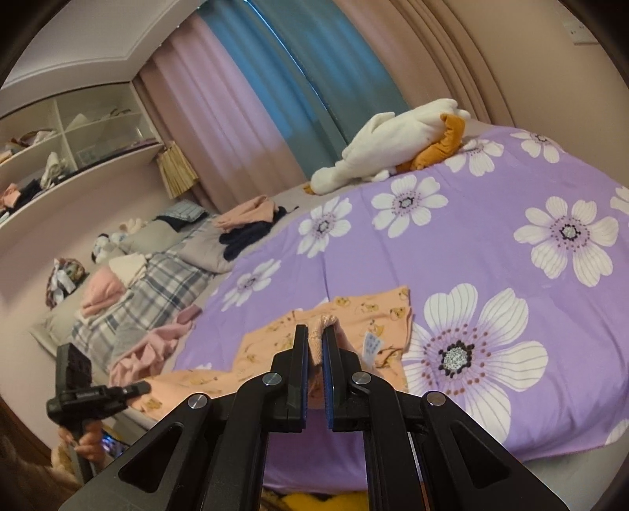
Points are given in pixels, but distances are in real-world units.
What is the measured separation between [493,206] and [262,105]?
153.1 cm

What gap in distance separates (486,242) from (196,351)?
0.76 m

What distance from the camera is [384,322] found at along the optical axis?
0.35 meters

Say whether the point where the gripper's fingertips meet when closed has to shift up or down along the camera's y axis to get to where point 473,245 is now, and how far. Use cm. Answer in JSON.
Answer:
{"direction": "up", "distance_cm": 8.2}

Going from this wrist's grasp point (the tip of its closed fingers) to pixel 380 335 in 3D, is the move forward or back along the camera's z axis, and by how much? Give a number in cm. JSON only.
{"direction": "forward", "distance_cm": 20.5}

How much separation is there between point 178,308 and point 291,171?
1157mm

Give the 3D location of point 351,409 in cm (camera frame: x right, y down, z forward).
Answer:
(1.2, 4.6, 7.0)

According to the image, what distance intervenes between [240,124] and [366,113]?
87.0 cm

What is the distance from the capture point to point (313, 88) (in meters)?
1.21

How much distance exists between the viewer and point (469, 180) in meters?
0.55

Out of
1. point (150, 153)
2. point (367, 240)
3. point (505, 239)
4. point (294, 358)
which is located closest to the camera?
point (294, 358)

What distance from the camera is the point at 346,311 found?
438 mm

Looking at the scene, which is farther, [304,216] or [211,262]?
[211,262]

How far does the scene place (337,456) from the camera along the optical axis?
0.733 ft

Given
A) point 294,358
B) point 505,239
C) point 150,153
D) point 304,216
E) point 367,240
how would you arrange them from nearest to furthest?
point 294,358
point 505,239
point 367,240
point 304,216
point 150,153

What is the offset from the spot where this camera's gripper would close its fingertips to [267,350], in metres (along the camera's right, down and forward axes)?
(-0.091, 0.120, 0.325)

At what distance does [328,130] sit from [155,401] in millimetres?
1544

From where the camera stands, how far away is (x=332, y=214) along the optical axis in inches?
31.87

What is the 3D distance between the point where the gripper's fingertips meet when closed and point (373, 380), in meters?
0.05

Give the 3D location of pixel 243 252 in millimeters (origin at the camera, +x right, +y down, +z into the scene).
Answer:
(-309, -76, 1041)

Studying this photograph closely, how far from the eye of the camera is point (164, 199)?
64.93 inches

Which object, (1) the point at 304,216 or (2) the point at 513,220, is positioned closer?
(2) the point at 513,220

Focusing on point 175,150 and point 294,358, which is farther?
point 175,150

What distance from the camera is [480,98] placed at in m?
0.94

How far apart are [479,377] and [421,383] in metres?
0.07

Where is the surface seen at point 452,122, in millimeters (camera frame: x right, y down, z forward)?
(406, -432, 528)

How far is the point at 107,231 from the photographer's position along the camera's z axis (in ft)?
3.85
